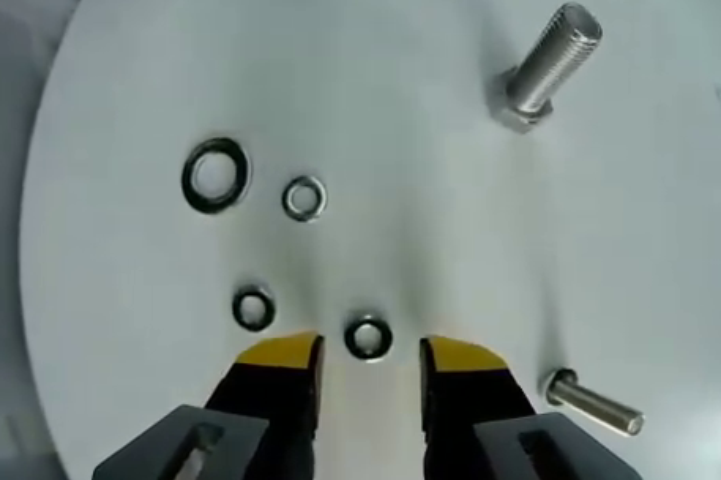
Q: open gripper how much for the small washer?
A: approximately 0.7 inches
